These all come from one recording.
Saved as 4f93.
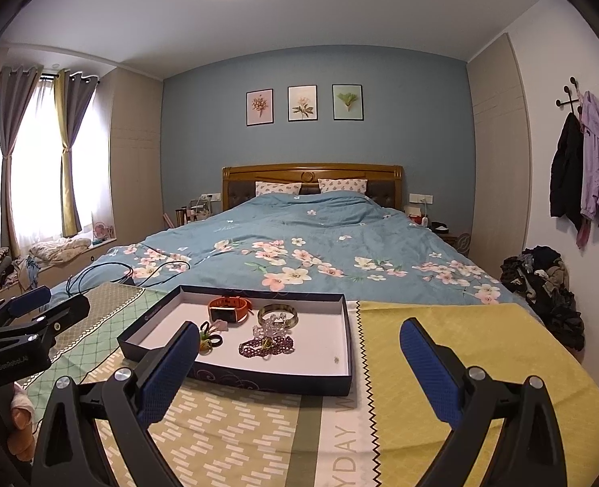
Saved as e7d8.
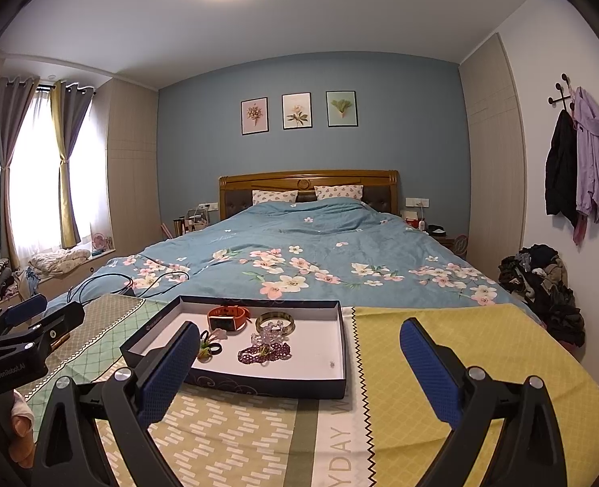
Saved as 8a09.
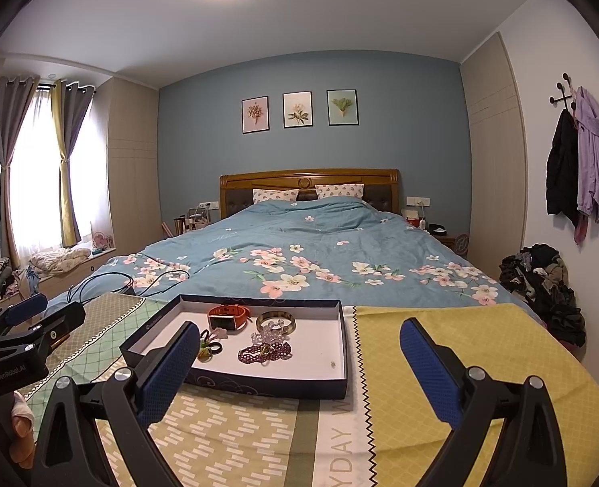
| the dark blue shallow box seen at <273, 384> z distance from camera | 8.9 in. |
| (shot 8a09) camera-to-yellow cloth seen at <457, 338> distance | 11.8 in. |
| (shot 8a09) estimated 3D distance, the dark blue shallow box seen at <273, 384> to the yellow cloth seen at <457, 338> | 11.0 in. |
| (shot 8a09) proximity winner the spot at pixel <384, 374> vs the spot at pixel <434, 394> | The spot at pixel <434, 394>. |
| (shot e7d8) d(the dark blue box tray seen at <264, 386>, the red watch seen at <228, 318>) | 6.1 in. |
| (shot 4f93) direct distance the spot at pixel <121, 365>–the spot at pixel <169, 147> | 120.2 in. |
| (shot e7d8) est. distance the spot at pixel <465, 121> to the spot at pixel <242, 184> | 99.8 in. |
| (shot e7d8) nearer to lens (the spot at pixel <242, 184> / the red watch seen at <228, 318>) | The red watch seen at <228, 318>. |
